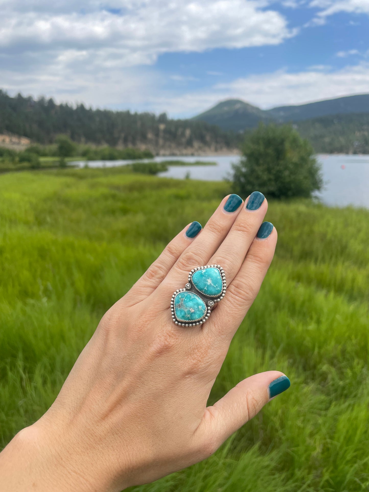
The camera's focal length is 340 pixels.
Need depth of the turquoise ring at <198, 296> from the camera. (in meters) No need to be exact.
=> 0.19 meters.
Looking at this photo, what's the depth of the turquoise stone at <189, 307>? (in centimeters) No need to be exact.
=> 18 centimeters.
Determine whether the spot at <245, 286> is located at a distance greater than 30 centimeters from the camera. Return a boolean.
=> False
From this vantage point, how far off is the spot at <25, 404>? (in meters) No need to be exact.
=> 0.22 meters.
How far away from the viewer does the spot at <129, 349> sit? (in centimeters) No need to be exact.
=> 19 centimeters.
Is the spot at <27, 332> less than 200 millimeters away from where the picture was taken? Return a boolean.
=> False
